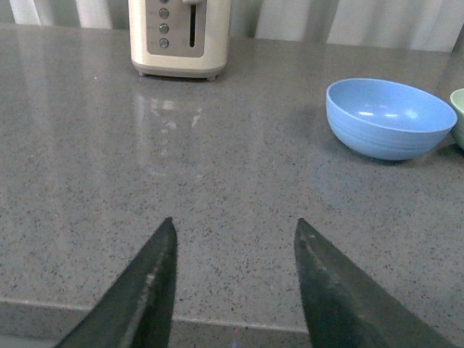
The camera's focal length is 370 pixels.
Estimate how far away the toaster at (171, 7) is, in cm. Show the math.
Real size ~ 14.2 cm
Edge pixels: (128, 4), (229, 11)
Size in pixels = sqrt((229 - 128)**2 + (11 - 4)**2) = 101 px
Depth = focal length * real size / size in pixels = 370 * 14.2 / 101 = 52.0 cm
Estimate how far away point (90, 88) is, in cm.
54.5
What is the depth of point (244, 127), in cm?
45.4
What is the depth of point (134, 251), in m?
0.283
